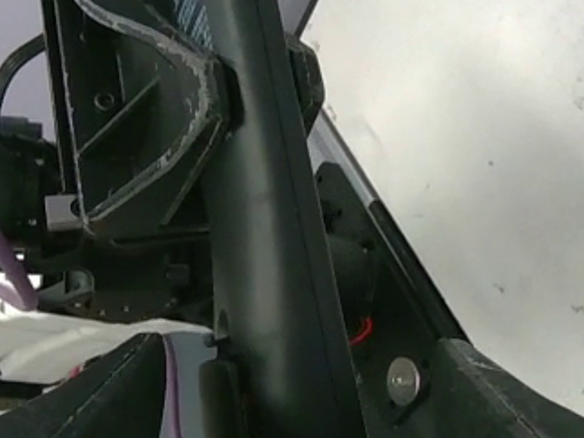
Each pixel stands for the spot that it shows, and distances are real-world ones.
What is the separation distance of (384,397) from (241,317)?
1.079 feet

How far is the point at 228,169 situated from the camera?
154mm

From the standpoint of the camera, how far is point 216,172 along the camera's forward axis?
16.2 centimetres

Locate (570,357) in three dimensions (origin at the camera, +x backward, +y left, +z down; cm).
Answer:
(-34.6, -13.8, 6.9)

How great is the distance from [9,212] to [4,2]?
36.3cm

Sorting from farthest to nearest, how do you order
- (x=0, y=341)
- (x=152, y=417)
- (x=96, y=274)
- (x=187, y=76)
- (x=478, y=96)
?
(x=0, y=341) → (x=478, y=96) → (x=96, y=274) → (x=187, y=76) → (x=152, y=417)

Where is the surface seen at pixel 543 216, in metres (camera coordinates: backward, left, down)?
(-0.373, -0.133, -0.001)

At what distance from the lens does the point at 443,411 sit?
13.3 centimetres

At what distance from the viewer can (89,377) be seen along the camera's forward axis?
11.4 centimetres

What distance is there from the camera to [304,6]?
0.670 m

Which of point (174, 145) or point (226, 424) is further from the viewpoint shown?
point (174, 145)

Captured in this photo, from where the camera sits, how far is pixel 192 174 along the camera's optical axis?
0.179 meters

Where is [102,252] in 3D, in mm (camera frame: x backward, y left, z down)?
(-342, 90, 16)

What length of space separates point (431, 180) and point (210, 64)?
1.050 ft

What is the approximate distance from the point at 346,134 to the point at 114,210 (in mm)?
364

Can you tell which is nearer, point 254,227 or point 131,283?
point 254,227

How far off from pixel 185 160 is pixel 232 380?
56mm

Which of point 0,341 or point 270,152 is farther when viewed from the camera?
point 0,341

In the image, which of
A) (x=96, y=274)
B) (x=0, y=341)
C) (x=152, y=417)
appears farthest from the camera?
(x=0, y=341)

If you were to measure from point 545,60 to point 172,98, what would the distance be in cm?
27.9

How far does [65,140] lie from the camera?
232mm

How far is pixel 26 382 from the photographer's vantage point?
21.29 inches

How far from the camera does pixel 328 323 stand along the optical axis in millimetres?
138
